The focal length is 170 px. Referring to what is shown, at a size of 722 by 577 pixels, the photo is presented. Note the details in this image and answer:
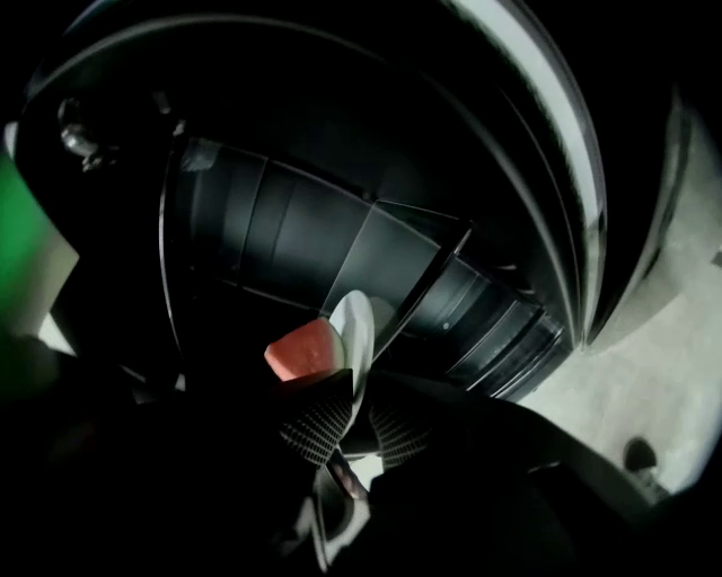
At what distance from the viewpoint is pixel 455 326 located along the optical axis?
1.573 feet

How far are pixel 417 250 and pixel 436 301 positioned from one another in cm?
17.7

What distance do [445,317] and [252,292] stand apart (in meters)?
0.529

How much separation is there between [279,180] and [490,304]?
1.880ft

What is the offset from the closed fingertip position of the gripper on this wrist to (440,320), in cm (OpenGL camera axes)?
(25.6, -5.0, -38.3)

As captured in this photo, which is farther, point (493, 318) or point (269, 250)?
point (493, 318)

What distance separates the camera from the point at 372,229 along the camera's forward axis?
31.9 centimetres

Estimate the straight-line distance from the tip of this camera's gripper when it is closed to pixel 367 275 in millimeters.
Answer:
268

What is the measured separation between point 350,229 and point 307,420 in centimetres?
30.6

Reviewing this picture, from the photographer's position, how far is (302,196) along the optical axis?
27.6cm

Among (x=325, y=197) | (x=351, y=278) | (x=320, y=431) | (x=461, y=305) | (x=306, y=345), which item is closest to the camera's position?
(x=320, y=431)

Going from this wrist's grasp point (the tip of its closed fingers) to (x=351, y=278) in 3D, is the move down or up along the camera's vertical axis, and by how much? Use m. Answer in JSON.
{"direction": "up", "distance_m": 0.071}

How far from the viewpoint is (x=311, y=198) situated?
0.921ft

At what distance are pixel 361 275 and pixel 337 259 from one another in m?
0.060

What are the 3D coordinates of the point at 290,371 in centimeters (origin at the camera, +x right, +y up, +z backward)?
(-5.9, -7.2, -13.2)

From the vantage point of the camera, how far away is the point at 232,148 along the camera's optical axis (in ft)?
0.687

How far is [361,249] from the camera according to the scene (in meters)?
0.336

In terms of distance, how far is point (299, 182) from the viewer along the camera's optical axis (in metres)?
0.262

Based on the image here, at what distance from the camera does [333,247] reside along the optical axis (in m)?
0.328

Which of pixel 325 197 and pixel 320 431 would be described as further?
pixel 325 197

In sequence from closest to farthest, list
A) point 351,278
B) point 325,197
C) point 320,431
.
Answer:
point 320,431, point 325,197, point 351,278

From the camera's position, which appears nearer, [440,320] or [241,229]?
[241,229]

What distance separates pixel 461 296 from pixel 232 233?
598 mm

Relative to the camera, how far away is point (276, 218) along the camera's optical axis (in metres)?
0.285

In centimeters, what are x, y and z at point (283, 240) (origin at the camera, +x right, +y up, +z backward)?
(-14.7, 9.0, -30.6)

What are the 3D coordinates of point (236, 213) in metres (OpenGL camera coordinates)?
(-0.235, 0.141, -0.268)

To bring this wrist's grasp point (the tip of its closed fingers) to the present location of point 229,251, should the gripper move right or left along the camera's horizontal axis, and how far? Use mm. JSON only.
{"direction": "left", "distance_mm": 263}
